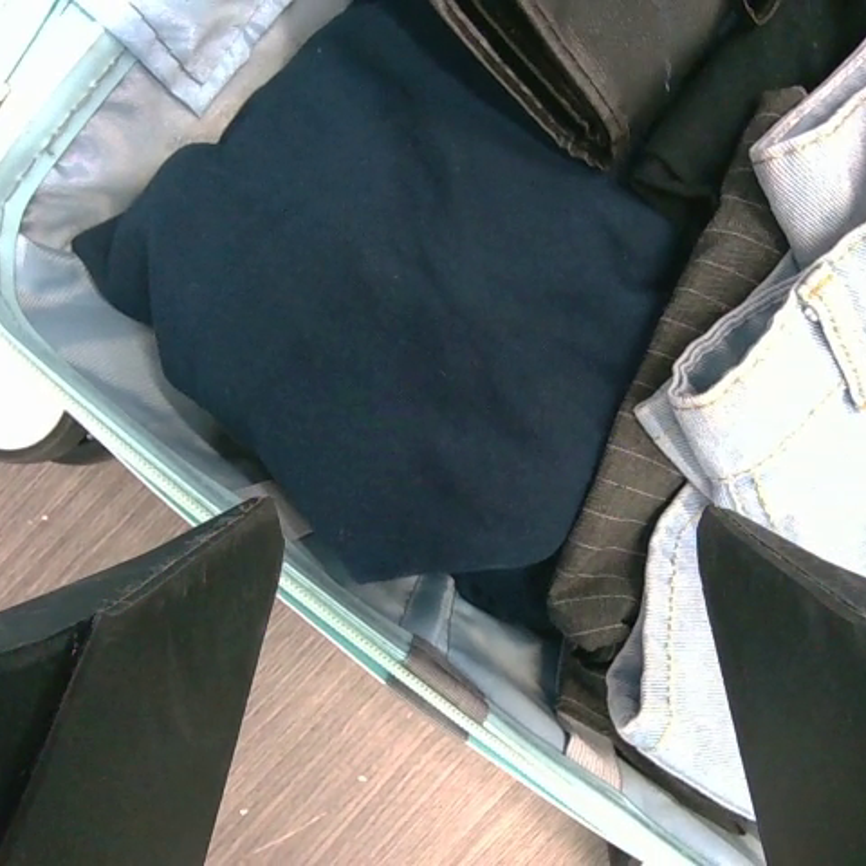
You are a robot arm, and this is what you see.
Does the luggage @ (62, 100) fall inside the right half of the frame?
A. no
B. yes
A
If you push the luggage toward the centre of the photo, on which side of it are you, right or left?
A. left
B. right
A
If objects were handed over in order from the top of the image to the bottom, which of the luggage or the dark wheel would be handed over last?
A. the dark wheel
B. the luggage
A
